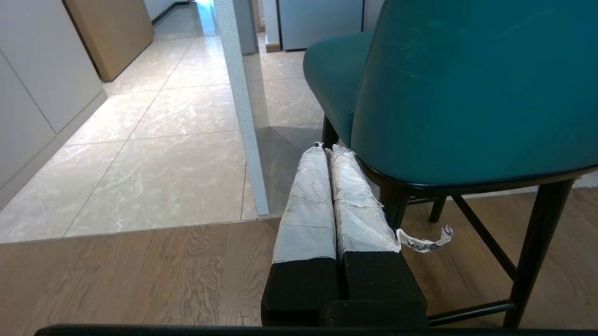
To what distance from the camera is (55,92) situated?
149.4 cm

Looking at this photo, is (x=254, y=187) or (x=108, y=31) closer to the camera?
(x=254, y=187)

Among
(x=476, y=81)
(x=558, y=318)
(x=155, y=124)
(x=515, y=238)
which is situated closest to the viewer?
(x=476, y=81)

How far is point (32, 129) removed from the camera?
134.3 centimetres

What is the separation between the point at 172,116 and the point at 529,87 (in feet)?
5.57

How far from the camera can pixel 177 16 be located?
3.62m

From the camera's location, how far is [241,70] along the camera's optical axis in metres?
0.73

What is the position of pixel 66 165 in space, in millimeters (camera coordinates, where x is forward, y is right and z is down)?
(1368, -1063, -29)

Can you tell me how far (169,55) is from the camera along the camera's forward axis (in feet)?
8.21

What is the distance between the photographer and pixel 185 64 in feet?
7.61

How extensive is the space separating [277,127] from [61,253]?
0.99m

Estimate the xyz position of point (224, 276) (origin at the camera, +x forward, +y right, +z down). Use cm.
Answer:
(89.5, -22.4, 30.8)

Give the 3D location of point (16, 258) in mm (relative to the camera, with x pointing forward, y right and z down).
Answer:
(980, -923, 282)

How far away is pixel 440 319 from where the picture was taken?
0.66 meters

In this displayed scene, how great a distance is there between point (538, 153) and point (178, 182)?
46.36 inches

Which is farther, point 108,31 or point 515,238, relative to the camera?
point 108,31

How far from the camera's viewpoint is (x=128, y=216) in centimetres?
109.6

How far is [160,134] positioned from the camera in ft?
5.00

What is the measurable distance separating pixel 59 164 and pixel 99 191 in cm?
34.3

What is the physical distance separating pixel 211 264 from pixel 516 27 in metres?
0.91

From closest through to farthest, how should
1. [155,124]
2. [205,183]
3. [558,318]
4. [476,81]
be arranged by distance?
[476,81], [558,318], [205,183], [155,124]

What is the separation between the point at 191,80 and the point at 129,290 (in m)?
1.53

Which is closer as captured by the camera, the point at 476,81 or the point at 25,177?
the point at 476,81
